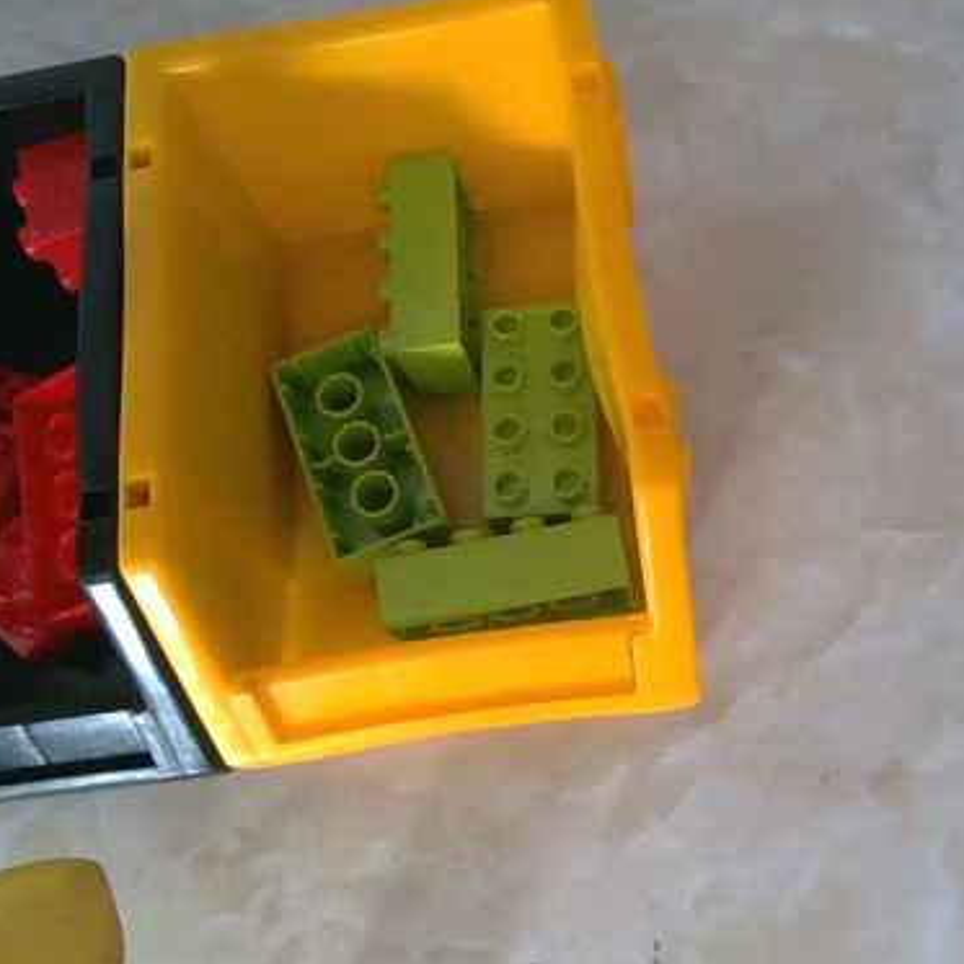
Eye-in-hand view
Suppose wrapping paper unrolled sideways across the frame reached the lime green lego @ column 339, row 399 first and the green brick @ column 536, row 575 second. Which edge, left or right, did it start at?
Answer: Left.
If the goal is to get the yellow bin @ column 264, row 135 farther from the photo's vertical midline, should I tap its right or left side?
Answer: Right.
If this photo were rotated 90 degrees clockwise, would the lime green lego @ column 339, row 399 be below or above the green brick @ column 536, row 575?
Answer: Above.
